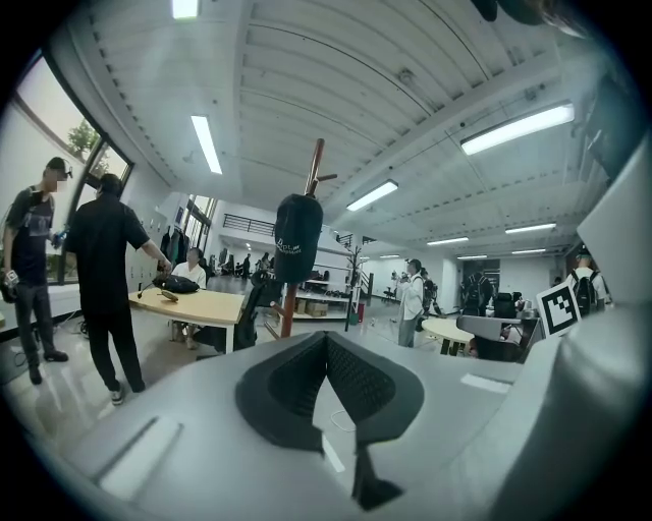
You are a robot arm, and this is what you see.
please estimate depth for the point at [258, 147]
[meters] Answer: approx. 1.85m
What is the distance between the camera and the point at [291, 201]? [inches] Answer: approx. 15in
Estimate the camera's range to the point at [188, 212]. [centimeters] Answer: approx. 419cm
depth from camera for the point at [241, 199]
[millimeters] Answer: approx. 3384mm
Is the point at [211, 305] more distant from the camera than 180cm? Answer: no
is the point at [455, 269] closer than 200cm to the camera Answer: no
